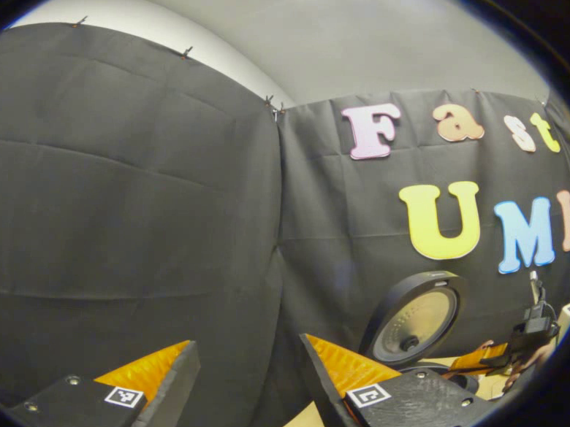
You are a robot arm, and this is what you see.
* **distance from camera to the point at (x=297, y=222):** 107.4 centimetres
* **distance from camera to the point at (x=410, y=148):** 94.8 centimetres
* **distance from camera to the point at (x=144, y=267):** 52.1 centimetres
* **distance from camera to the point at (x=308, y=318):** 91.5 centimetres
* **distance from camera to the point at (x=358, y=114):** 111.9 centimetres
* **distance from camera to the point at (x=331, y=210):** 103.9 centimetres
